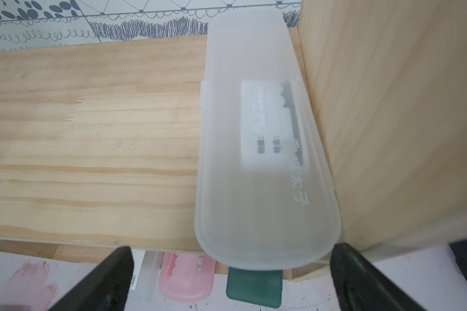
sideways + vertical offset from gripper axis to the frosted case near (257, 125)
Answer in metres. right 0.017 m / up 0.030 m
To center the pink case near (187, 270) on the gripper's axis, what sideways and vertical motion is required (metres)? left 0.059 m / down 0.198 m
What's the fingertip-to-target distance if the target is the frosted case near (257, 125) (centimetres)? ~7.5 cm
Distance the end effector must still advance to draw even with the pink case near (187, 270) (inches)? ~4.8 in
